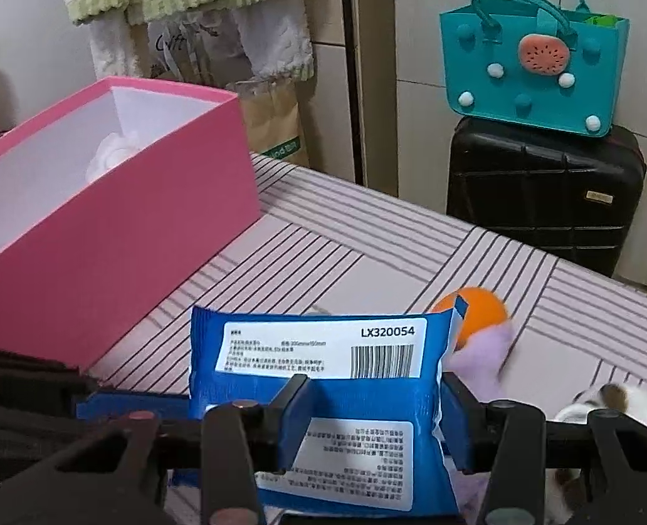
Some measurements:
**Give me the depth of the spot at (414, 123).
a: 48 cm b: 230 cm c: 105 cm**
c

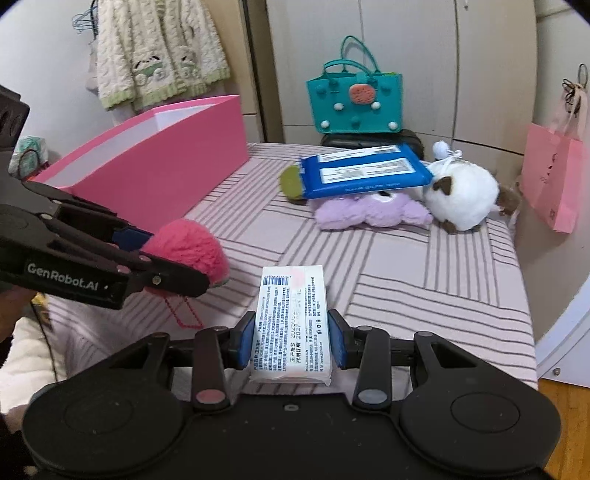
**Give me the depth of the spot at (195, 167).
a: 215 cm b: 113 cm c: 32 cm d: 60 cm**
c

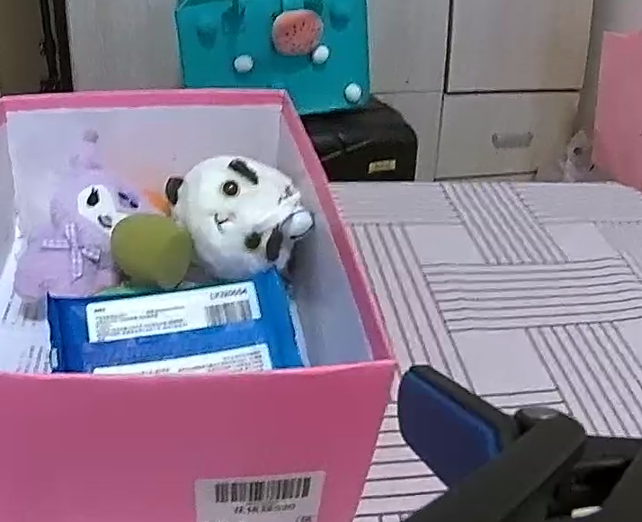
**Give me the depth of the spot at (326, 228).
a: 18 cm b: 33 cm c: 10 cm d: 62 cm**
b

